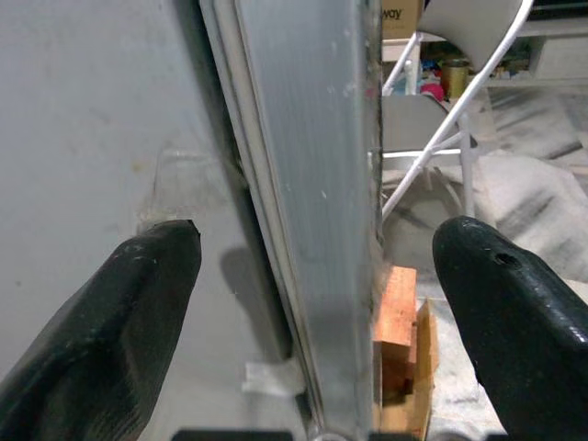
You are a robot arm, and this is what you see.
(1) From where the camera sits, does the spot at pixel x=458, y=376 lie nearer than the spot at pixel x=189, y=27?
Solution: No
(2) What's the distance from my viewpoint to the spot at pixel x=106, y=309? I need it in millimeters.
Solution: 61 mm
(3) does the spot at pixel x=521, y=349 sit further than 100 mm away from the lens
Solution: No
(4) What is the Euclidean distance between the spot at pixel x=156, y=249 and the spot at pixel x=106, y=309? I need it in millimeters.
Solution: 19 mm
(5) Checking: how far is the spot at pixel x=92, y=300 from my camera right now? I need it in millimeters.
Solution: 63 mm
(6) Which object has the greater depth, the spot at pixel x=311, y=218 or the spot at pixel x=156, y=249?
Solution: The spot at pixel x=311, y=218
